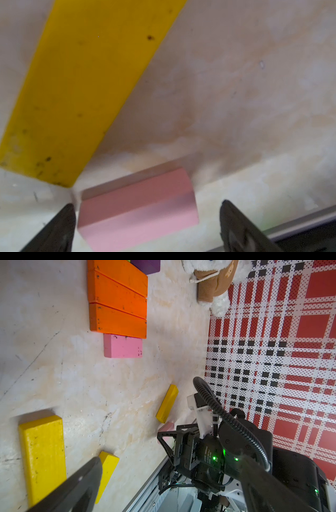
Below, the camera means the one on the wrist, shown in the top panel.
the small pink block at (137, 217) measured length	6.1 cm
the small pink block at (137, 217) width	3.1 cm
